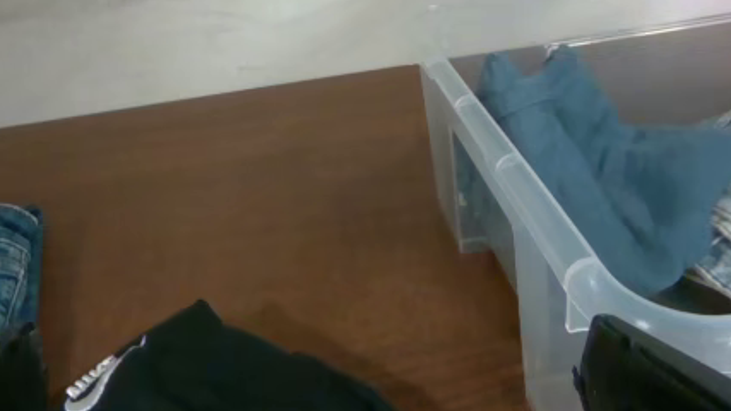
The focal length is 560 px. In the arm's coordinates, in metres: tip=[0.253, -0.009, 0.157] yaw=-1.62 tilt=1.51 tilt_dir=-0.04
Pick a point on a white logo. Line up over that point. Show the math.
White logo: pixel (88, 387)
Spot straight below the gripper: below the picture
Offset right in the picture ≈ -0.113 m
Offset up in the picture ≈ 0.088 m
Picture right, in the arm's axes = (cos(yaw), sin(yaw)) = (cos(-1.62), sin(-1.62)) = (-0.049, -0.999)
Picture up, in the arm's axes = (-sin(yaw), cos(yaw)) = (0.999, -0.049)
Move = offset right × picture right + offset up × picture up = -0.113 × (-0.049, -0.999) + 0.088 × (0.999, -0.049) = (0.093, 0.109) m
Target = tip + move = (0.253, -0.009) + (0.093, 0.109) = (0.346, 0.100) m
Length of the move = √(0.093² + 0.109²) = 0.143 m
Lined up to begin with (within 0.02 m)? 0.143 ≥ 0.02, so no
